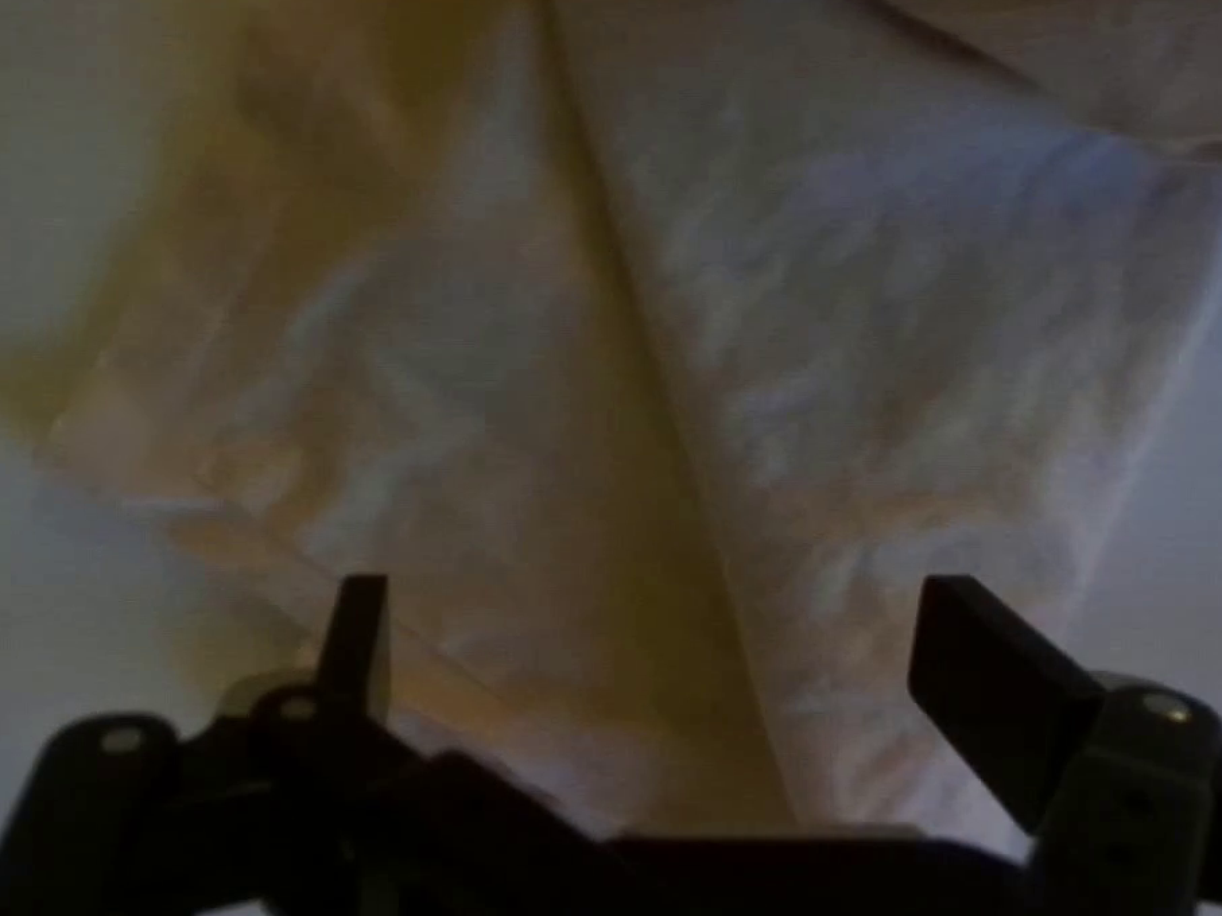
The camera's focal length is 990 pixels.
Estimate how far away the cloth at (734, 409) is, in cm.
20.8
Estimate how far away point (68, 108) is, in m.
0.203
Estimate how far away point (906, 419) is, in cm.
19.2
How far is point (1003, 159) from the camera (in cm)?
17.7
